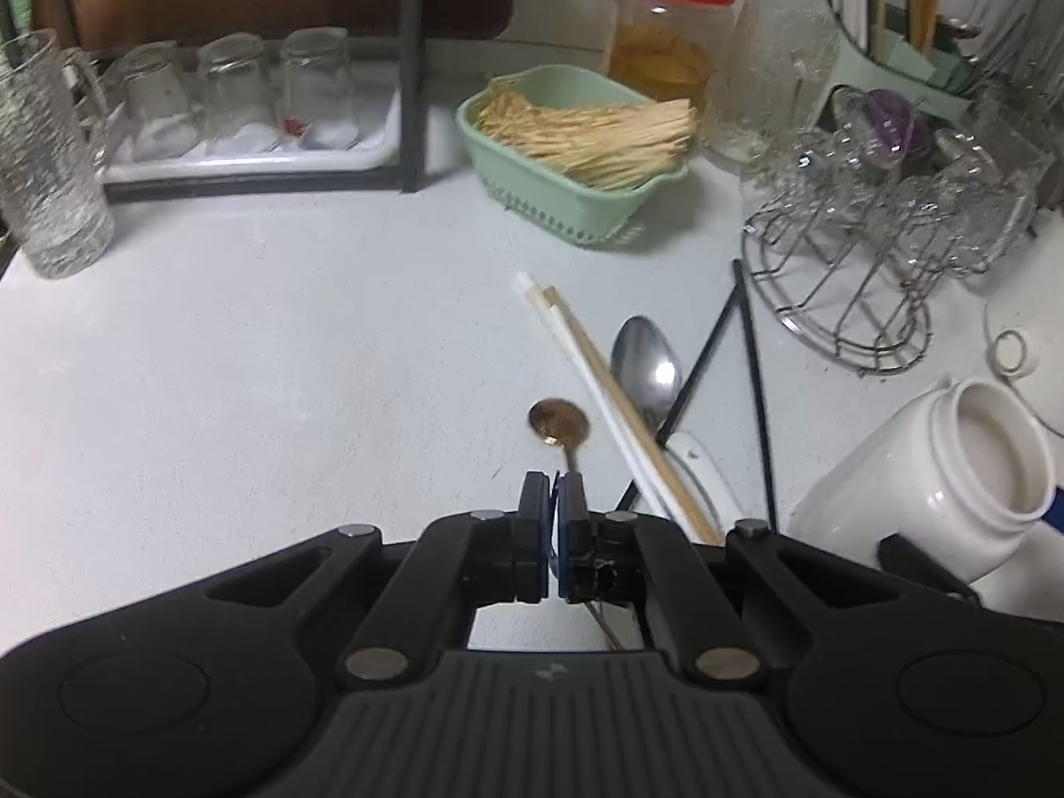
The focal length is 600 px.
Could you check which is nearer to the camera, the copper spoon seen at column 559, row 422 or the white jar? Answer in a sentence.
Of the copper spoon seen at column 559, row 422 and the white jar, the lower depth value goes to the white jar.
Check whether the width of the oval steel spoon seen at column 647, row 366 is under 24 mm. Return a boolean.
false
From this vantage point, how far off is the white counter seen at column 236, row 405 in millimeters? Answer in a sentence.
In camera coordinates, the white counter has a depth of 281 mm.
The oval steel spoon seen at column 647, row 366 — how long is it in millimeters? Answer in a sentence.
From one end to the other, the oval steel spoon seen at column 647, row 366 is roughly 50 mm.
